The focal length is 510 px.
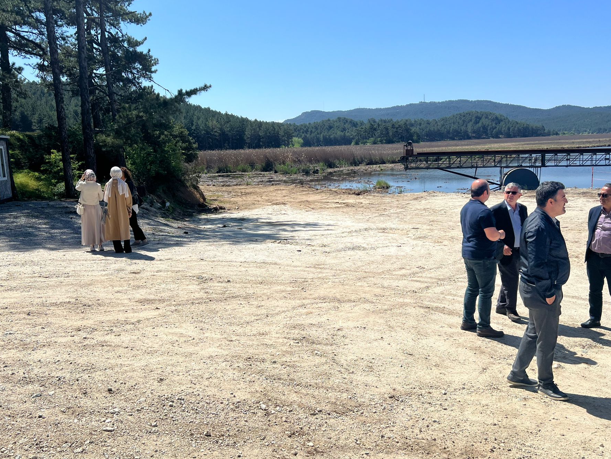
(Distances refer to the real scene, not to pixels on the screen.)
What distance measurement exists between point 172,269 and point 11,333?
12.6 ft

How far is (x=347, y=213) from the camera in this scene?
68.8 feet

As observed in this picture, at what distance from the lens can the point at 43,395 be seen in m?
4.24

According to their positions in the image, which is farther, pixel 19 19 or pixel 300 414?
pixel 19 19

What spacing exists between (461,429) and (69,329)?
14.4 feet

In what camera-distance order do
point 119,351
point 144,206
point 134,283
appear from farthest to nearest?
point 144,206, point 134,283, point 119,351

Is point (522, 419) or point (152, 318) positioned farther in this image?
point (152, 318)

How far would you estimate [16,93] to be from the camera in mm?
27582

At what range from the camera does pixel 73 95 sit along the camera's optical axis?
84.0 ft

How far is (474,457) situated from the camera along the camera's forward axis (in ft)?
12.1

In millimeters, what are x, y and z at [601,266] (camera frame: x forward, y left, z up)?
(6434, -3733, -472)

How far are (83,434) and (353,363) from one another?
2629 mm

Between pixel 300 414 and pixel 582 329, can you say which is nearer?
pixel 300 414

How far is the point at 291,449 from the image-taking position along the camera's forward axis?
371cm

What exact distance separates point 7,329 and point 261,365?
119 inches

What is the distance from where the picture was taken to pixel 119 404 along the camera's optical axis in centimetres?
417

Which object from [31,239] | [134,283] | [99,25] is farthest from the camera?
[99,25]

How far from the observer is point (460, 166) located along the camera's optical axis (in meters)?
43.0

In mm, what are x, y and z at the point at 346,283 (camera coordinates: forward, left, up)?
(8765, -709, -937)

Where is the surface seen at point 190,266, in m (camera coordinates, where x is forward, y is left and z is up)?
(9.70, 2.20, -0.71)

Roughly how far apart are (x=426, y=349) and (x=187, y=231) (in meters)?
11.4

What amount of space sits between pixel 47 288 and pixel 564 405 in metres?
6.97

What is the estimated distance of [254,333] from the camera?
6034mm
